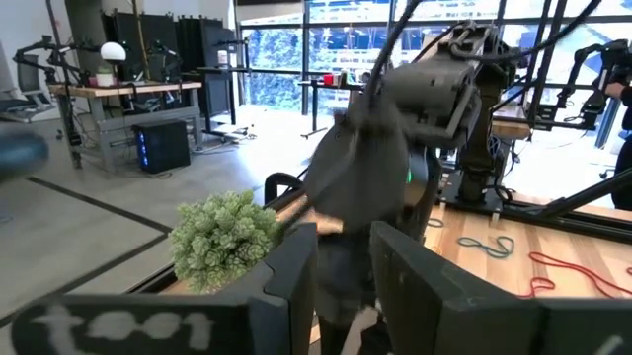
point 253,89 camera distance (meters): 5.42
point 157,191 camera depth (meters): 2.93
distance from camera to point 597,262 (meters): 0.53
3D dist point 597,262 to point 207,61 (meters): 4.79
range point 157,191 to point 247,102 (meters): 3.02
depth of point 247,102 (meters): 5.55
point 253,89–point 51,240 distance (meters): 3.89
